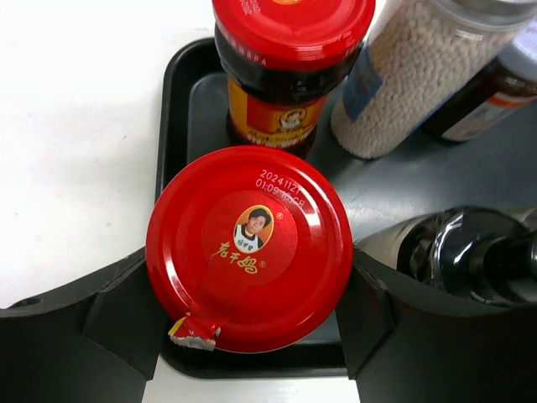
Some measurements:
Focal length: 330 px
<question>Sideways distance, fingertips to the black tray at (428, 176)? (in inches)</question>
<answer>Right: 5.4 in</answer>
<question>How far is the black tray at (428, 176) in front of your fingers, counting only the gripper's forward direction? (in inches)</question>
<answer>3.9 in</answer>
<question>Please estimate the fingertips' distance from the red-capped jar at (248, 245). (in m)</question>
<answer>0.049 m</answer>
